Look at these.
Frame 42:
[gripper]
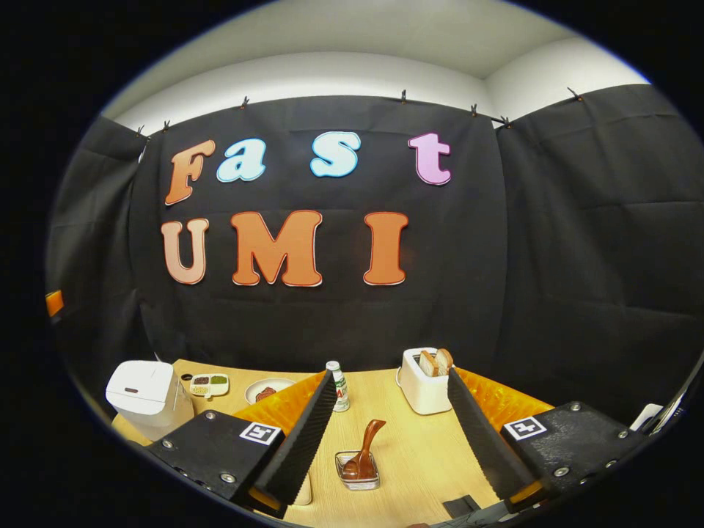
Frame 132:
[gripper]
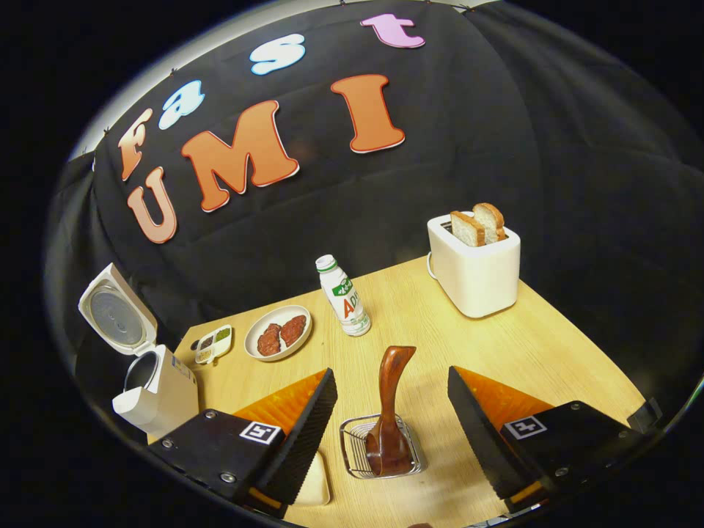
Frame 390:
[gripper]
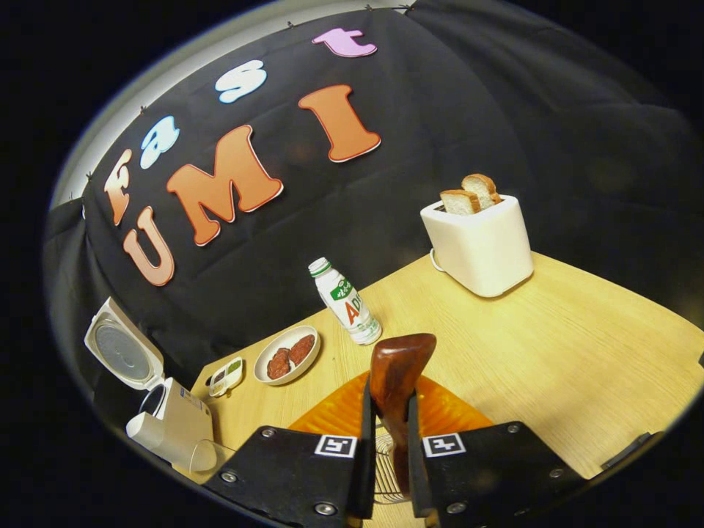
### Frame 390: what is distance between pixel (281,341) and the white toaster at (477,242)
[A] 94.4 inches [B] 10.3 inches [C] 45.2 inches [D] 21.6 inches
D

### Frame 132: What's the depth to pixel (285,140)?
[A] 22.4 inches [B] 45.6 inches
A

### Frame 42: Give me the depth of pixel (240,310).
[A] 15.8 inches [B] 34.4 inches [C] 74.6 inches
B

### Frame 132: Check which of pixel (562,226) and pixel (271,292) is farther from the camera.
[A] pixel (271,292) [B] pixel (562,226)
A

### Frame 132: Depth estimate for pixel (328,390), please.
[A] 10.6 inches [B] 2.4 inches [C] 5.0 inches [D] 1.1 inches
C

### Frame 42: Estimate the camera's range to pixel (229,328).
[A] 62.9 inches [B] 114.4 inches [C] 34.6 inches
C

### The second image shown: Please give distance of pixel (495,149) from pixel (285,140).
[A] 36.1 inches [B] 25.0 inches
B

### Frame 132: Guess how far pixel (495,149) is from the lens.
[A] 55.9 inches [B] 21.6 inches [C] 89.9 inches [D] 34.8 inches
B

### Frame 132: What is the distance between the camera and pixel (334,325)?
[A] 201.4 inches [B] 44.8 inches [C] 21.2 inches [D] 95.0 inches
C

